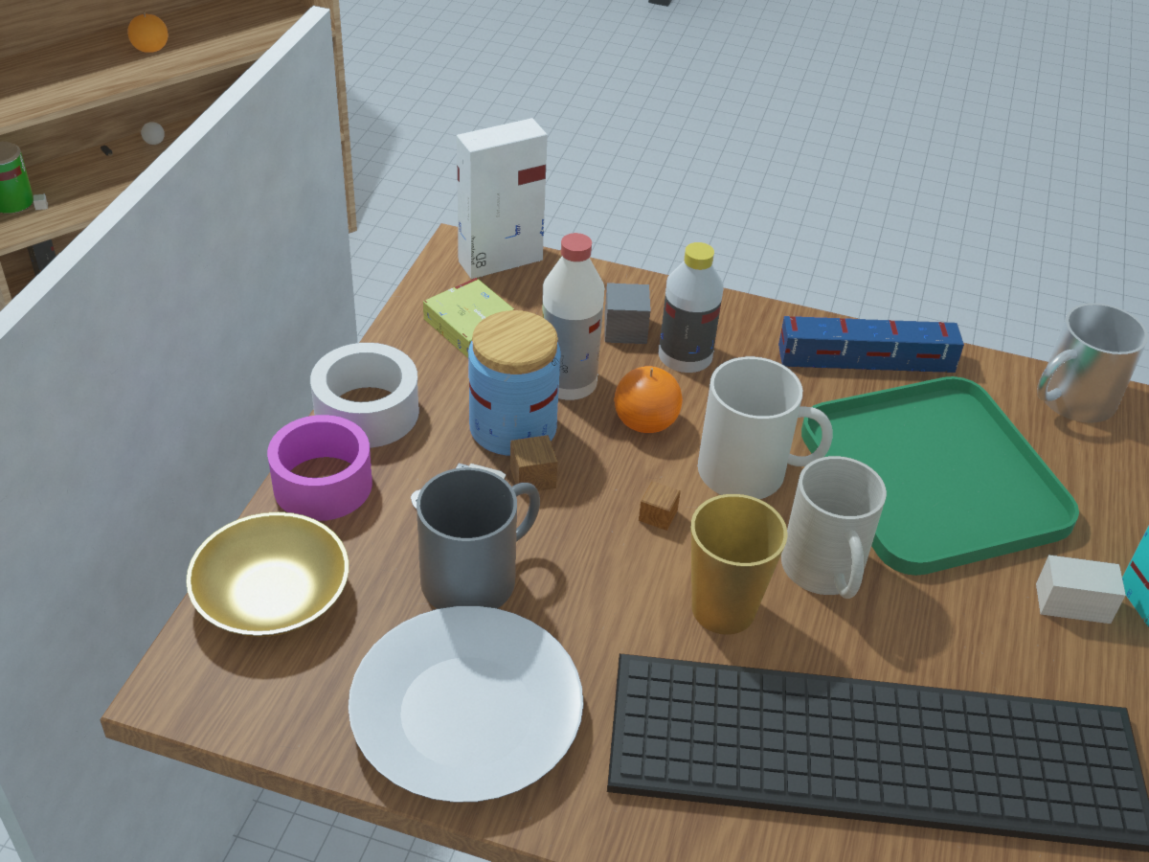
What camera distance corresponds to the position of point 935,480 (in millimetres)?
1341

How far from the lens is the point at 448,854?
5.962 ft

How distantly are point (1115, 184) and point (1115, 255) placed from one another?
0.959 feet

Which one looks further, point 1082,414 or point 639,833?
point 1082,414

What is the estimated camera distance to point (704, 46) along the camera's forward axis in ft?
11.458

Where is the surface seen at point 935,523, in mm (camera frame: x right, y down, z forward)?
(350, 89, 1298)

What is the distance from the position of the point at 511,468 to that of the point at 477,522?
107mm

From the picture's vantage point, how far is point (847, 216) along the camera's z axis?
9.710ft

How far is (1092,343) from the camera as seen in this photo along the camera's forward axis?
1444 millimetres

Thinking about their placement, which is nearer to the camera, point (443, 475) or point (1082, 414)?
point (443, 475)

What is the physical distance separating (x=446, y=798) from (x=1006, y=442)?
70.2 cm

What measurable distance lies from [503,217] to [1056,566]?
2.283 ft

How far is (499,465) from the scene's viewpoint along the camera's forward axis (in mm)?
1331

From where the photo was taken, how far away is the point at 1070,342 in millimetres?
1378

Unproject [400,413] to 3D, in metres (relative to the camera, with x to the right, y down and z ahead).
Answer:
(-0.172, -0.018, 1.331)

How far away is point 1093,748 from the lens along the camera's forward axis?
1104mm

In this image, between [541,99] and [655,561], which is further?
[541,99]
